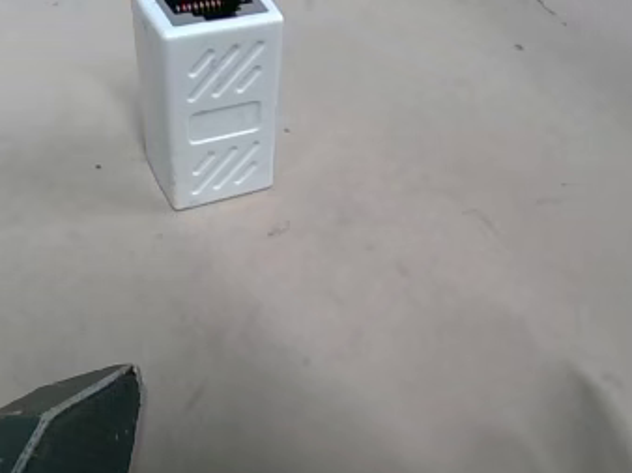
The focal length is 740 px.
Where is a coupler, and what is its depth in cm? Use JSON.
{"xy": [208, 85], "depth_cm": 12.0}
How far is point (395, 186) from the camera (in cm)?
14.5
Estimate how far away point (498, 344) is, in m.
0.122
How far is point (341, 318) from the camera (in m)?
0.123
